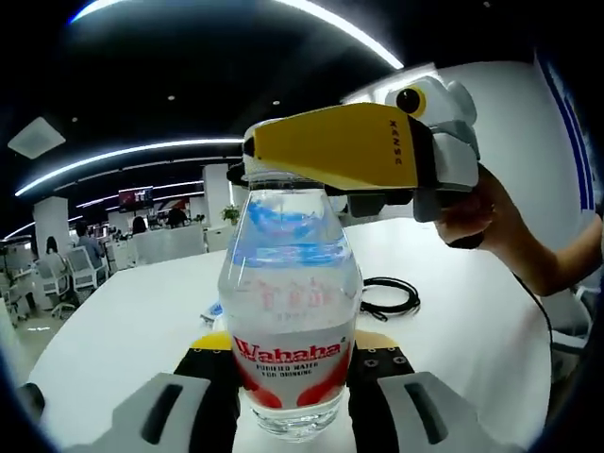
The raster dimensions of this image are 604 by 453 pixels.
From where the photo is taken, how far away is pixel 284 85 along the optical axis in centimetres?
250.7

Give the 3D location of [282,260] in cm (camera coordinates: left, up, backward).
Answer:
(0.6, -0.7, -6.6)

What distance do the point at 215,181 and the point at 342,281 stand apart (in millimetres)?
6216

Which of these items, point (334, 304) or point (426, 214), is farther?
point (426, 214)

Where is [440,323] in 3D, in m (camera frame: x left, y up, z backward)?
(-0.205, -0.123, -0.220)

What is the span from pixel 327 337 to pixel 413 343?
212mm

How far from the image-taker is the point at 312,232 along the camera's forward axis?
70mm

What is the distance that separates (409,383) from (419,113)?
0.164 meters

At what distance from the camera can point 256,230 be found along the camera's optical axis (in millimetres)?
69

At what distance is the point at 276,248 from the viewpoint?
0.067m

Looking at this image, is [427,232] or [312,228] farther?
[427,232]

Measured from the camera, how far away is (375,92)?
2222 millimetres

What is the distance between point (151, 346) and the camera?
0.215 meters

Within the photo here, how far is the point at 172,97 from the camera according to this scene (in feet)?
6.541

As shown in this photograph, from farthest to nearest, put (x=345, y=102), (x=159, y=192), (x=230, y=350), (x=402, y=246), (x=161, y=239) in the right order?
1. (x=159, y=192)
2. (x=345, y=102)
3. (x=161, y=239)
4. (x=402, y=246)
5. (x=230, y=350)

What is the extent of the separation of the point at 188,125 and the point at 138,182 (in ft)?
8.512

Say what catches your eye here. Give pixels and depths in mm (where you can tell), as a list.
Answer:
- coiled black cable [389, 297]
- clear water bottle [291, 321]
- white tabletop [142, 311]: 326 mm

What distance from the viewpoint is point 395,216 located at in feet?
7.954
